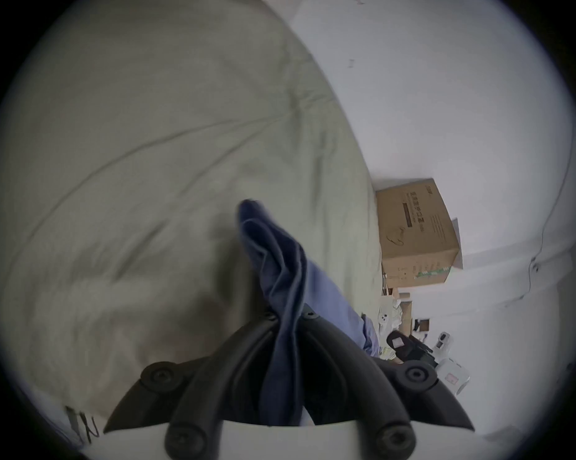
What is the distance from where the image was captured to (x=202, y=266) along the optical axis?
0.339 ft

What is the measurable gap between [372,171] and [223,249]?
1274mm

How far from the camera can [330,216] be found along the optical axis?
0.973 feet

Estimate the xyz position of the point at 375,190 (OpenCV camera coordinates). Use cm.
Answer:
(69.3, -31.2, 126.3)

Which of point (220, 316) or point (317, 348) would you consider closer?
point (317, 348)

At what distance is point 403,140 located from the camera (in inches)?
34.13

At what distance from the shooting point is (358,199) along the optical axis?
537 mm

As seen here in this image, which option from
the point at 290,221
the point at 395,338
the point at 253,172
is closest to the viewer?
the point at 253,172

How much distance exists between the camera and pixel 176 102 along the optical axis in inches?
3.61

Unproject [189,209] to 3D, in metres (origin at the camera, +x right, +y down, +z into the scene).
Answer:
(-0.063, -0.013, 0.101)

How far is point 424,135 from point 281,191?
1176 mm

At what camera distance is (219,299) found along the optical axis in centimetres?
10.9

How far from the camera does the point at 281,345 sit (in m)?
0.077

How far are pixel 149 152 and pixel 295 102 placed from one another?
0.901ft

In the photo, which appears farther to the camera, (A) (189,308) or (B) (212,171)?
(B) (212,171)

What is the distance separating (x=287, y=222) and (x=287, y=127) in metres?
0.140

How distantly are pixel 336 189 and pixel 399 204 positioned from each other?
3.252 ft

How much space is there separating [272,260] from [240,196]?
6.5 cm

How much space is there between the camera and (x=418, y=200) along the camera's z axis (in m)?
0.996

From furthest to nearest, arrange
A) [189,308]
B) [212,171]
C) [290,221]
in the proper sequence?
[290,221], [212,171], [189,308]

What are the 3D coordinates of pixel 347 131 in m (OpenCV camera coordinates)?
(0.263, -0.438, 0.677)

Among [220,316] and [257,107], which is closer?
[220,316]

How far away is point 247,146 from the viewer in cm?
15.2
